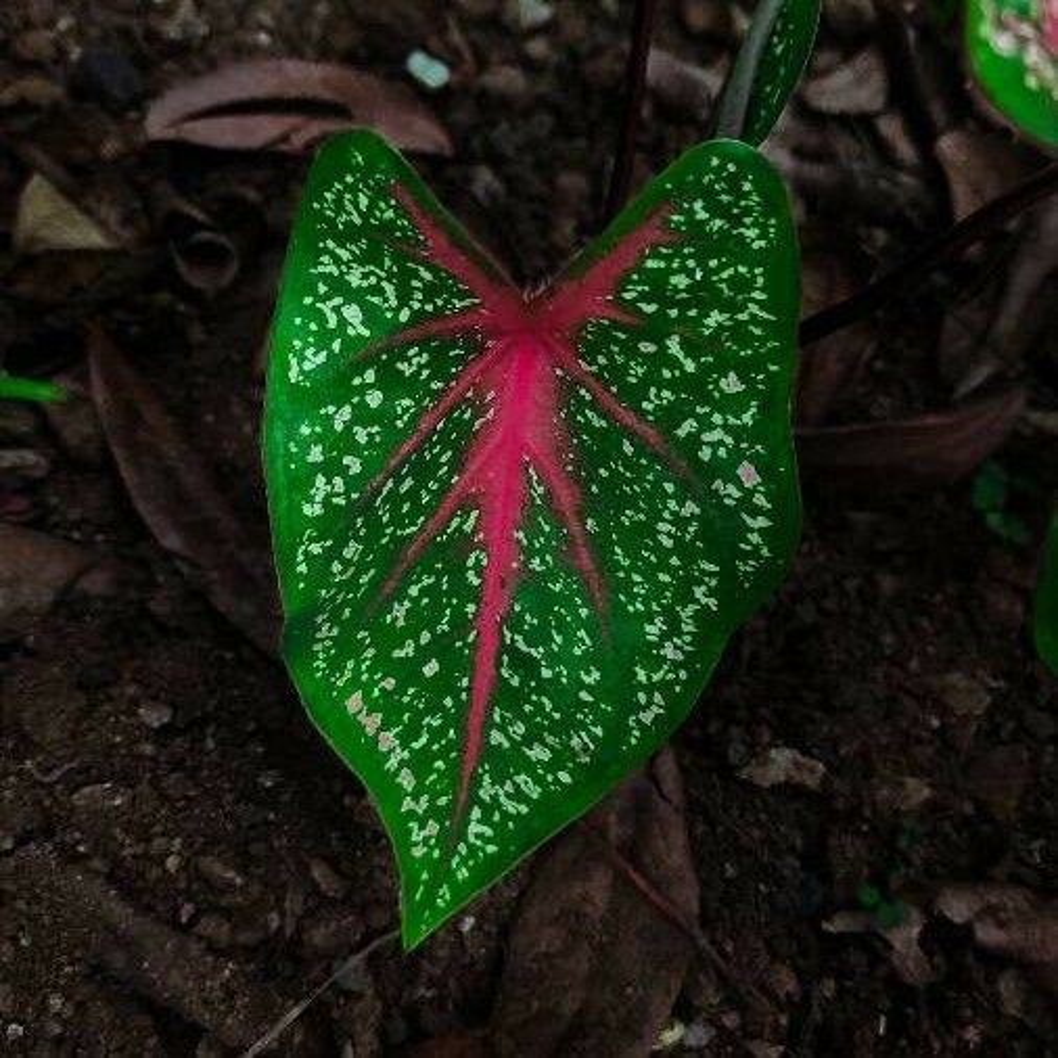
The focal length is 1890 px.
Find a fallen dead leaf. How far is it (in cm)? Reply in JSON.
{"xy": [180, 496], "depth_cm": 39.9}
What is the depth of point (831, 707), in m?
0.407
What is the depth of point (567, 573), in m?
0.330
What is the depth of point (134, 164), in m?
0.431
